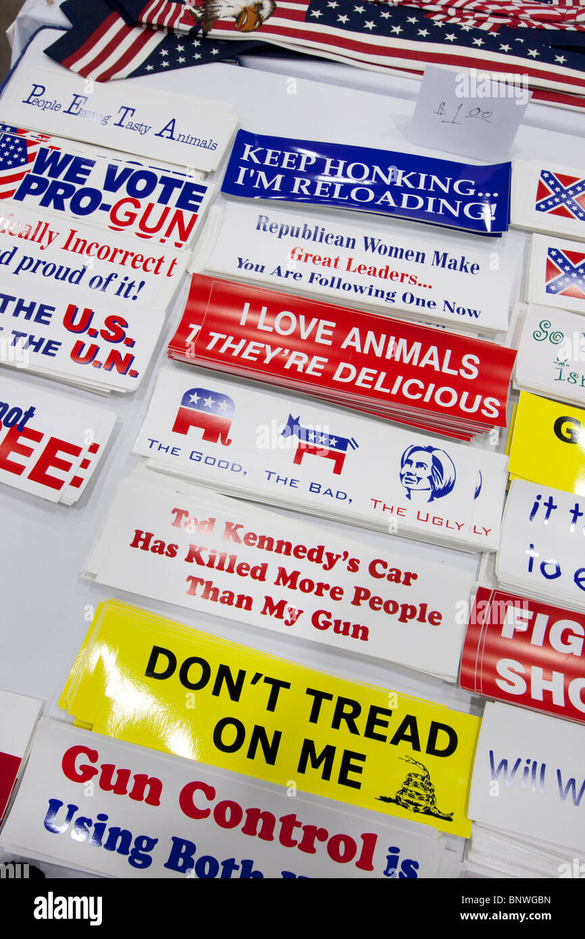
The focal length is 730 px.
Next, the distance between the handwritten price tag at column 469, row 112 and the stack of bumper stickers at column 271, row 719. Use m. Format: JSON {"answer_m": 0.563}
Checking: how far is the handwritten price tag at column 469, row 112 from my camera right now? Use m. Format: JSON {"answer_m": 0.682}
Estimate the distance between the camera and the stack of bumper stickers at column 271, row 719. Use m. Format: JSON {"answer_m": 0.513}
